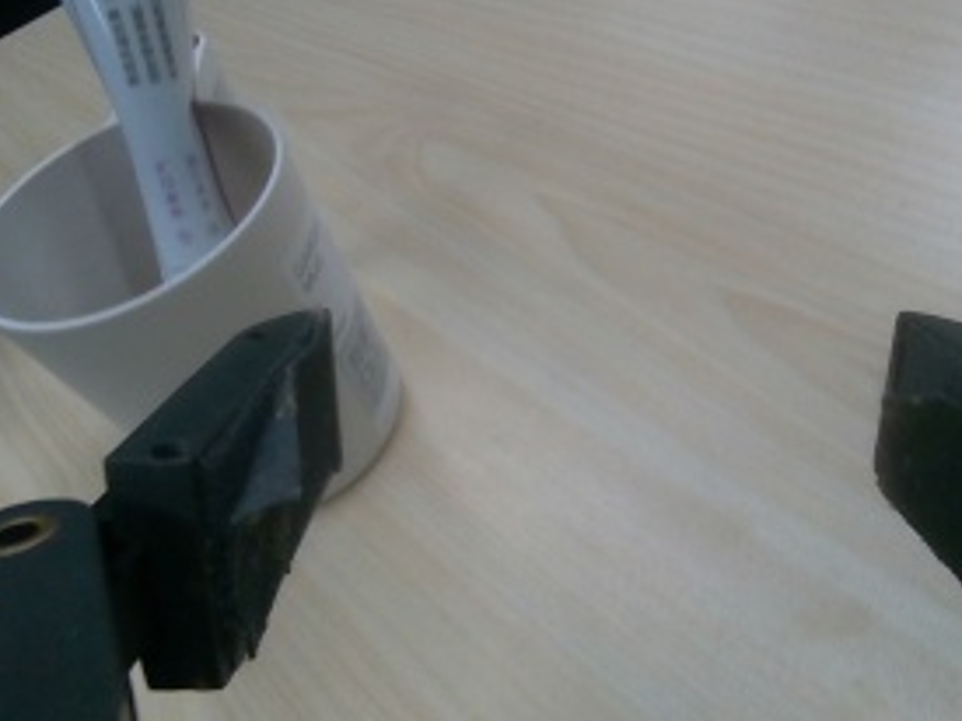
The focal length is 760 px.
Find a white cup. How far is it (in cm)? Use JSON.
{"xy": [124, 330], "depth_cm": 15.5}
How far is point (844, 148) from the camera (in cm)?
28.3
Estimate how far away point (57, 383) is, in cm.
28.3
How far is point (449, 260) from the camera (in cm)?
28.4
